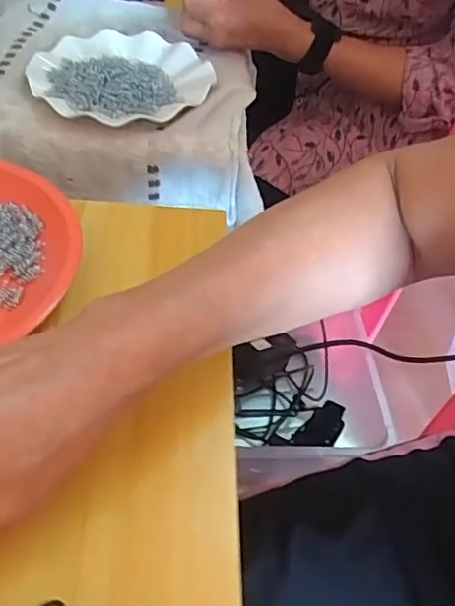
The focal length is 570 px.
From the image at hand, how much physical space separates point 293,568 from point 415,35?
0.555m

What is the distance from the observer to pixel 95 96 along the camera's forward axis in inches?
20.86

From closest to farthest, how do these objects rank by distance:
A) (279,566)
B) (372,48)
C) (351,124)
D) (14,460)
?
(14,460)
(279,566)
(372,48)
(351,124)

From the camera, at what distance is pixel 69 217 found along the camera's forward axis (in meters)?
0.374

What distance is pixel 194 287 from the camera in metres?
0.274

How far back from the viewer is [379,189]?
326 mm

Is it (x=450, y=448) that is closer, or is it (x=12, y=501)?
(x=12, y=501)

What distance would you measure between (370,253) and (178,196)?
0.937ft

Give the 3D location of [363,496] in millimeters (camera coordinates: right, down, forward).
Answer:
(102, 144, 439)

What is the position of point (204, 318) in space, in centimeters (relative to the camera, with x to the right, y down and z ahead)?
(-1.1, 0.7, 26.8)

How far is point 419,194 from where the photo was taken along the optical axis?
1.031 feet

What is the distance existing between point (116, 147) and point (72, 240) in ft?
0.637

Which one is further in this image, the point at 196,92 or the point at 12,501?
the point at 196,92

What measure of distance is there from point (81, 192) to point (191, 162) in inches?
4.57

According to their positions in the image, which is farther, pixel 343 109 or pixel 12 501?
pixel 343 109

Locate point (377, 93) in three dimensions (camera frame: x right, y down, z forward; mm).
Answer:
(178, -248, 661)

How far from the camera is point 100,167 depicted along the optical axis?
1.753 feet

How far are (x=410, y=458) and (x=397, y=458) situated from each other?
1.0 cm

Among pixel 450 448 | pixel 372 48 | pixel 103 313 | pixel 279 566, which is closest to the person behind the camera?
pixel 103 313

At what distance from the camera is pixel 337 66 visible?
0.626 meters

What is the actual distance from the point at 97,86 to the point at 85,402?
398 millimetres

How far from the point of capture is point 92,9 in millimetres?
698

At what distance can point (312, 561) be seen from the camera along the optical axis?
1.302 feet
